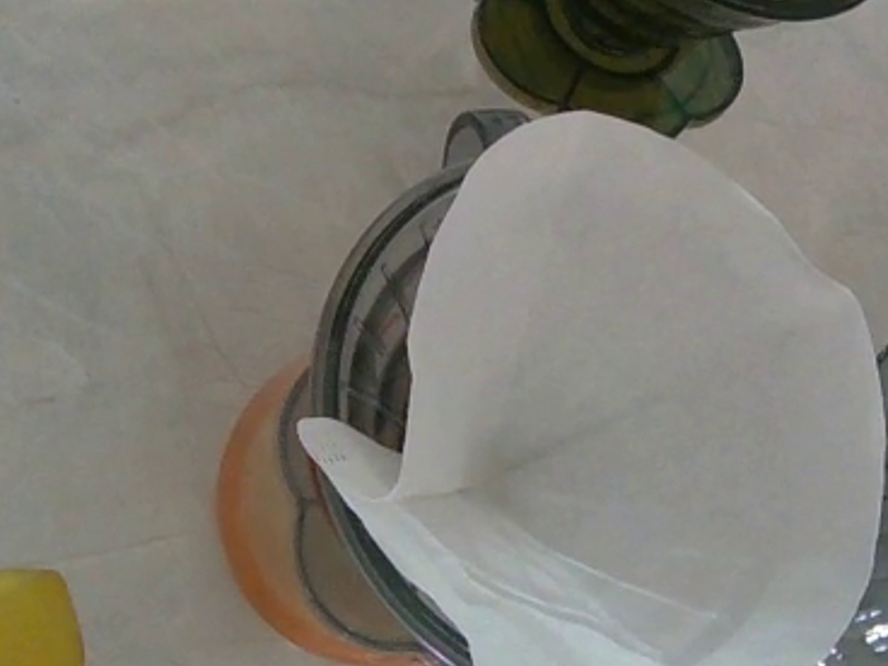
depth reading for the white paper coffee filter at column 633, row 495 ... 20.4 cm
fingertip-to-white paper coffee filter at column 633, row 495 lateral offset ... 2.0 cm right
